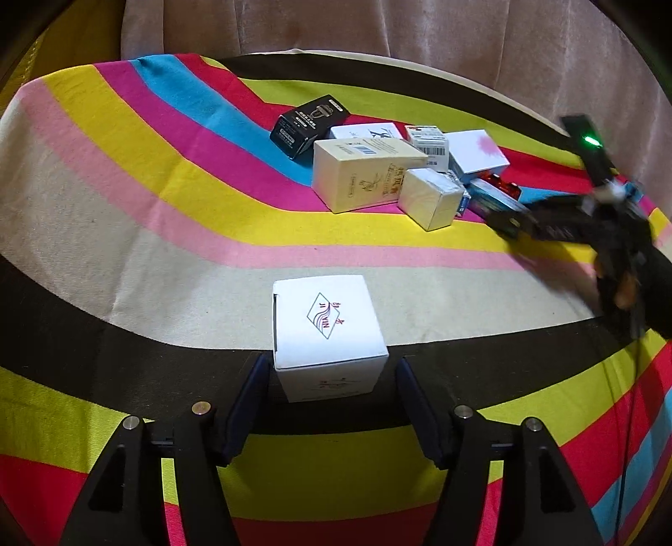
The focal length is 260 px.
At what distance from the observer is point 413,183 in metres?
0.211

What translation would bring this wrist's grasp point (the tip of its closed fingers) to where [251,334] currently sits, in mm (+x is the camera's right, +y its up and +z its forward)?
(-50, 6, 20)

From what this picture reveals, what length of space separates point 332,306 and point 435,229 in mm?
162

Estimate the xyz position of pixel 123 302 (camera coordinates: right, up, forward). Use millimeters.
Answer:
(-124, -9, 115)

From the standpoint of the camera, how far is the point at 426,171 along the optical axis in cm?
21.1

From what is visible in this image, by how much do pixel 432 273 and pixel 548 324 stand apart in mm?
121

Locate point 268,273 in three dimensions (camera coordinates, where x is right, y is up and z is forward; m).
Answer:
(-0.046, 0.010, 0.180)

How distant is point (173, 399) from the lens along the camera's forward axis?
0.114m

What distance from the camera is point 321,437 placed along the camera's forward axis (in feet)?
0.378

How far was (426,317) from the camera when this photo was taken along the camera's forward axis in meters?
0.169

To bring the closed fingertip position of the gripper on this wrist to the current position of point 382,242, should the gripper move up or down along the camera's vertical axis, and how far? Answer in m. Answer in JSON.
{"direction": "up", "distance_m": 0.071}

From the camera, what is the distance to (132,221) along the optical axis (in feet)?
0.413

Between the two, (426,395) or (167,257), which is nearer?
(426,395)

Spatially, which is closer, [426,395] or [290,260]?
[426,395]

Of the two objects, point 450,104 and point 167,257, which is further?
point 450,104

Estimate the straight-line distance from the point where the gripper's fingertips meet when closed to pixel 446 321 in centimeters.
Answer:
8.7

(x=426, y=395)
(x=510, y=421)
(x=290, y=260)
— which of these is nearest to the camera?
(x=426, y=395)

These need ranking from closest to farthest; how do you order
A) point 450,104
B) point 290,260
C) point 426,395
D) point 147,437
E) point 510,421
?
point 147,437 < point 426,395 < point 510,421 < point 290,260 < point 450,104

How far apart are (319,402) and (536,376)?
0.512 feet

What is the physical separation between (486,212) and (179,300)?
0.984 feet

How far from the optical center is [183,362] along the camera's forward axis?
5.08 inches

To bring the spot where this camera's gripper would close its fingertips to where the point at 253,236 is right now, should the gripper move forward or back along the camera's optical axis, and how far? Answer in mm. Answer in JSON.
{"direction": "forward", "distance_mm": 65}

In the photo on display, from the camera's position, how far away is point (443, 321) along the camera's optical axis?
0.547ft

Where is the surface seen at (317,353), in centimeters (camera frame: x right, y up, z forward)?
(-0.6, -2.5, 9.7)

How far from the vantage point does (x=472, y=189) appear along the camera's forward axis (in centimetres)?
24.5

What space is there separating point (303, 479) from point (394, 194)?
0.774 feet

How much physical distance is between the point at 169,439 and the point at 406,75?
398 millimetres
